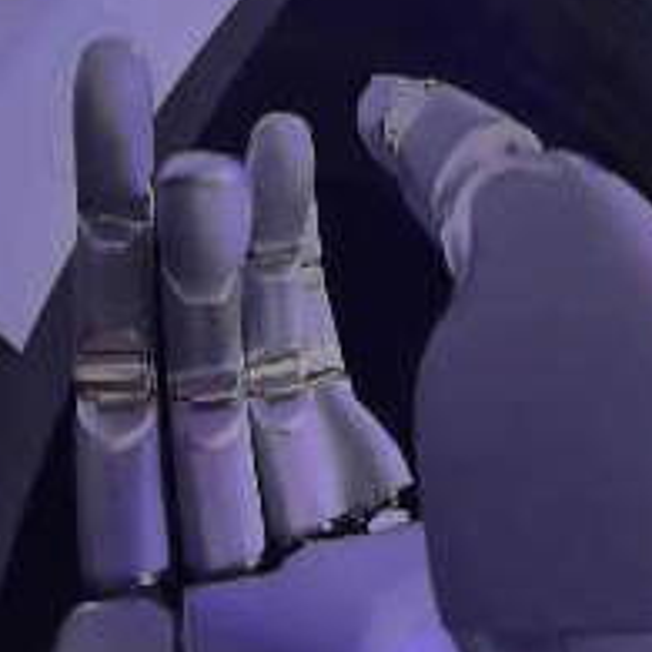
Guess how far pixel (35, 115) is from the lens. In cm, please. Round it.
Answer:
About 15 centimetres.
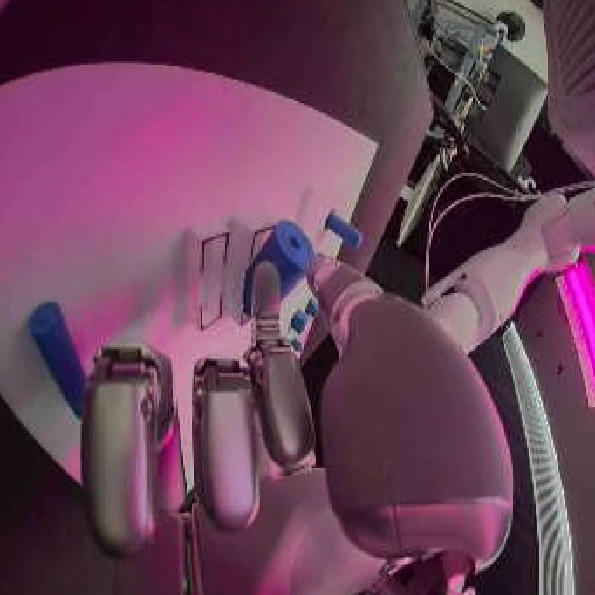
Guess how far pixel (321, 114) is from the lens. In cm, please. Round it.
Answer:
About 17 centimetres.
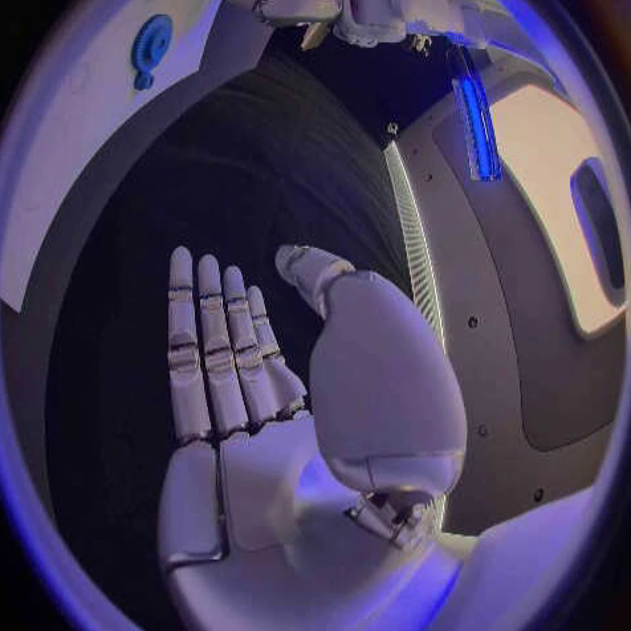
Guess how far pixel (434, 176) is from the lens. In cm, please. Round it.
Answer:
About 159 centimetres.
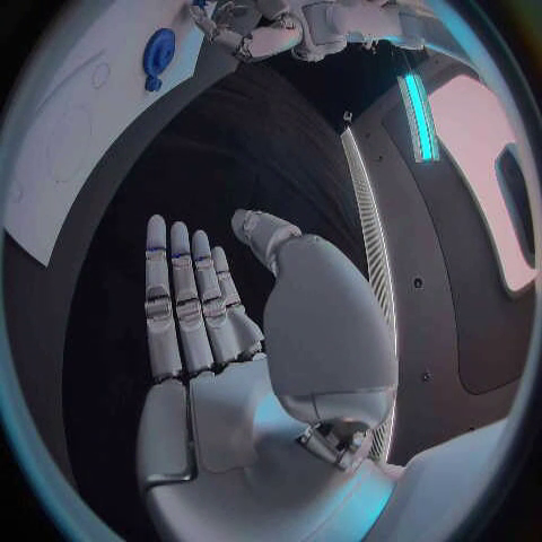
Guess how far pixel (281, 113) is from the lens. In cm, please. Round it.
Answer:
About 125 centimetres.
